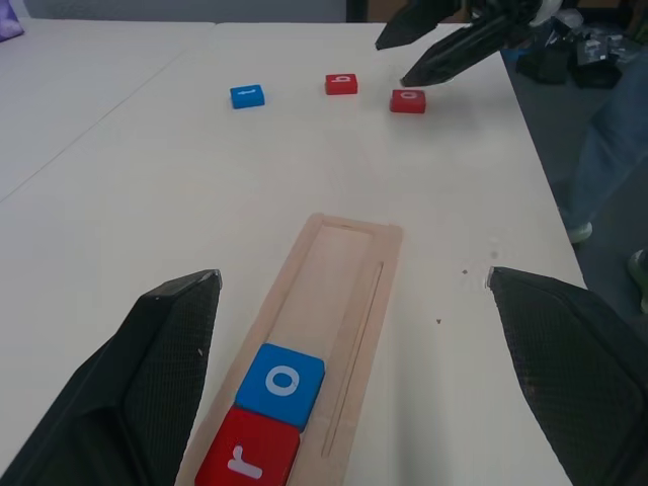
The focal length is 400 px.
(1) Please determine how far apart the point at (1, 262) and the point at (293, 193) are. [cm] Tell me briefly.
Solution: About 17.7 cm, straight-line.
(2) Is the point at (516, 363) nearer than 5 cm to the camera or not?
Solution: No.
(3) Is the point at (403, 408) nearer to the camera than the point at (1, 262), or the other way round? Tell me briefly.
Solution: The nearer one is the point at (403, 408).
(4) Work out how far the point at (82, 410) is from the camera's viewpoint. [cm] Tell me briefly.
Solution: The point at (82, 410) sits about 5.6 cm away.
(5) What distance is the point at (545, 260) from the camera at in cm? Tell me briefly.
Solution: The point at (545, 260) sits about 22.8 cm away.
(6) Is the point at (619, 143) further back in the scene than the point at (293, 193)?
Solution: Yes.
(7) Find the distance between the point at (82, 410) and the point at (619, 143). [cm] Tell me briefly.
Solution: That's roughly 111.6 cm.
